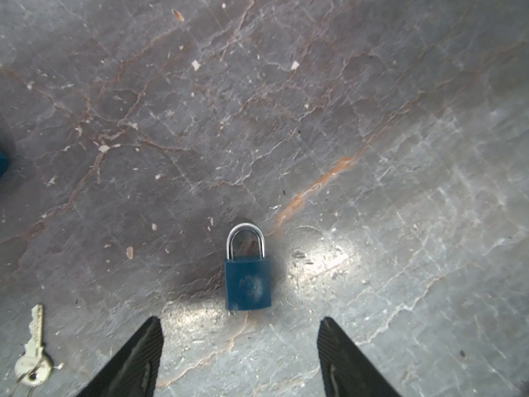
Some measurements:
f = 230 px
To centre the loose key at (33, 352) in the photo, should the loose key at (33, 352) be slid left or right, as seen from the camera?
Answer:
right
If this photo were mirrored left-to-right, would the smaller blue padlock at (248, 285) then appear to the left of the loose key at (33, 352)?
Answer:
yes
